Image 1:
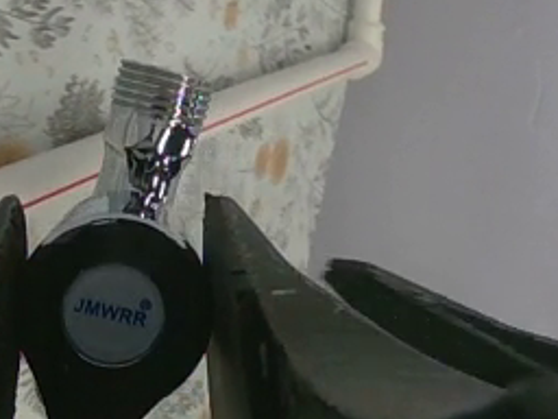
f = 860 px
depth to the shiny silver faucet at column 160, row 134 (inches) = 6
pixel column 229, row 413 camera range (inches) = 5
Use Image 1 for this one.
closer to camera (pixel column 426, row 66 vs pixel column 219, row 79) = pixel column 219, row 79
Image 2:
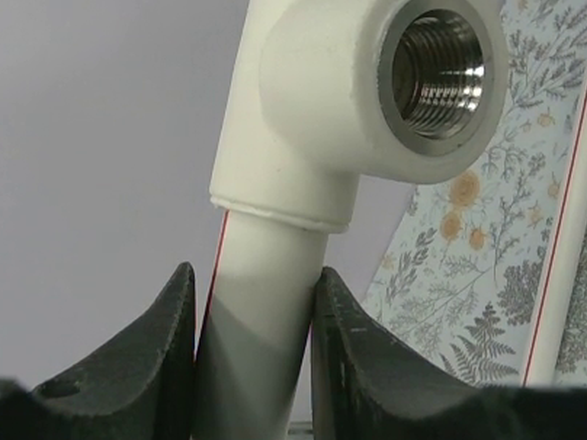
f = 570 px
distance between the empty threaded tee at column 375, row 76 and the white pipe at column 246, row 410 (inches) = 3
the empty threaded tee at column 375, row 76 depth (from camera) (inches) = 4
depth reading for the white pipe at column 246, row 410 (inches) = 5
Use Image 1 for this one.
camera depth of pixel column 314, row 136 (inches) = 30
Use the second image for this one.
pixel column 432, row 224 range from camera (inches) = 25
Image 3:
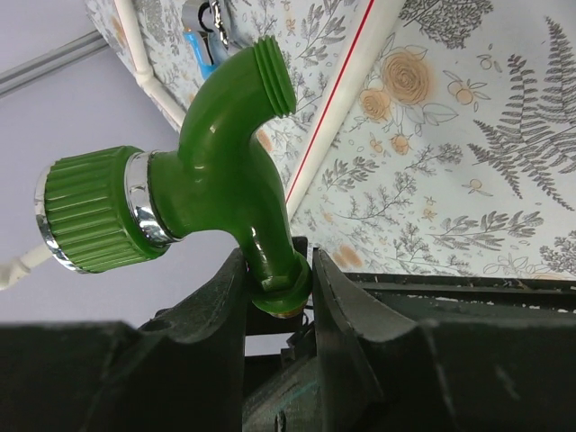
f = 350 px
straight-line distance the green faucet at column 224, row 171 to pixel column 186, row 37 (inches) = 15
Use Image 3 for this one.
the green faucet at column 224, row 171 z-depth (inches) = 4
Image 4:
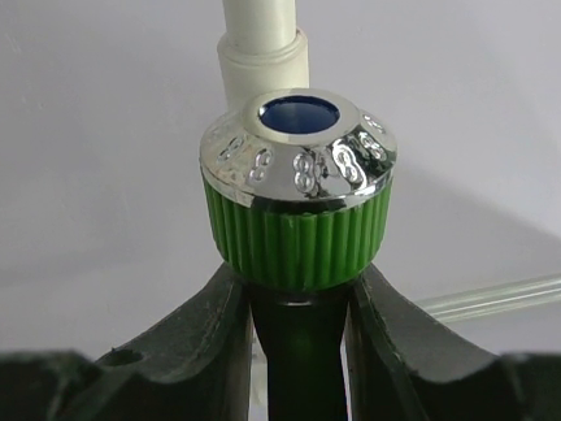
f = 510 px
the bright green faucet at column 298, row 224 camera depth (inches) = 4
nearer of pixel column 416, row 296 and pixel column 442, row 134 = pixel column 442, row 134
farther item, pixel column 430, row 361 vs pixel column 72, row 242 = pixel column 72, row 242
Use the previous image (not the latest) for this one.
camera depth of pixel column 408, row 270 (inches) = 16
